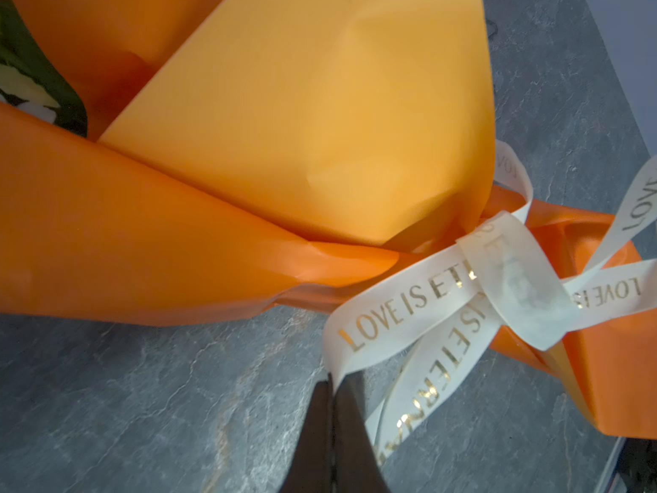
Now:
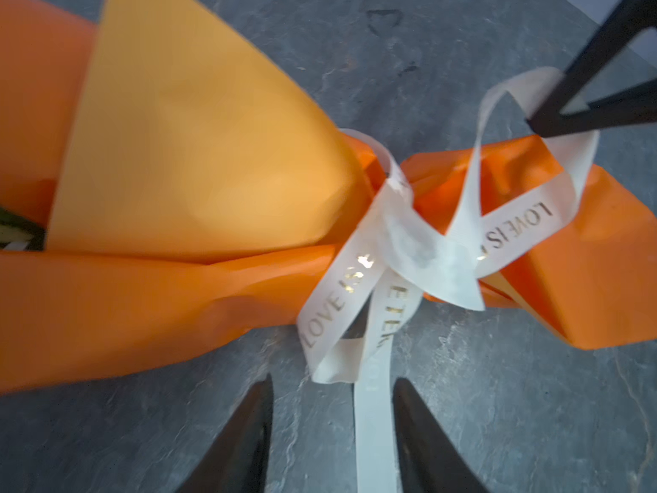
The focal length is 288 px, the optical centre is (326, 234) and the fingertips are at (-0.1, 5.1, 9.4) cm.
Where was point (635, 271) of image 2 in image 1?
[644, 370]
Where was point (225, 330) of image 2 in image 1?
[272, 303]
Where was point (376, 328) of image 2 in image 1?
[431, 349]
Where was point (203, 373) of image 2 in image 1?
[217, 334]
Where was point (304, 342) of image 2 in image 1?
[341, 336]
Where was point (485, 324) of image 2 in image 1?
[483, 363]
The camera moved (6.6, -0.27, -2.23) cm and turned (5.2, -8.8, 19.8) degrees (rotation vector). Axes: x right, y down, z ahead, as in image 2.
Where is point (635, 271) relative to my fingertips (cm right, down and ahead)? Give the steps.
Match in image 1: (644, 370)
Lens distortion: small
Corrected for the turn = (644, 370) rotated by (-5.2, 8.8, -19.8) degrees = (822, 280)
Parallax in x = 822 − 635 = 187 px
Pixels from centre = 822 − 326 = 496 px
Depth = (focal length × move right − pixels from centre × move ahead) ÷ parallax = (288 × 6.6 − 496 × (-2.23)) ÷ 187 = (1900.8 − (-1106.08)) ÷ 187 = 3006.88 ÷ 187 = 16.1 cm
Right of the camera ≈ 17.3 cm
Down from the camera ≈ 1.9 cm
Offset = (right, down, depth) − fingertips = (17.3, 1.9, 16.1) − (-0.1, 5.1, 9.4) = (17.4, -3.2, 6.7) cm
Between the fingers? no
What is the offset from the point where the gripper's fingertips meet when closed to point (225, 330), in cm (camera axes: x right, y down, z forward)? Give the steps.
Match in image 1: (272, 303)
Lens distortion: small
Corrected for the turn = (272, 303) rotated by (-5.2, 8.8, -19.8) degrees = (347, 337)
Parallax in x = 347 − 225 = 122 px
Pixels from centre = 347 − 326 = 21 px
Depth = (focal length × move right − pixels from centre × move ahead) ÷ parallax = (288 × 6.6 − 21 × (-2.23)) ÷ 122 = (1900.8 − (-46.83)) ÷ 122 = 1947.63 ÷ 122 = 16.0 cm
Right of the camera ≈ -5.6 cm
Down from the camera ≈ 5.0 cm
Offset = (right, down, depth) − fingertips = (-5.6, 5.0, 16.0) − (-0.1, 5.1, 9.4) = (-5.5, -0.1, 6.6) cm
Between the fingers? no
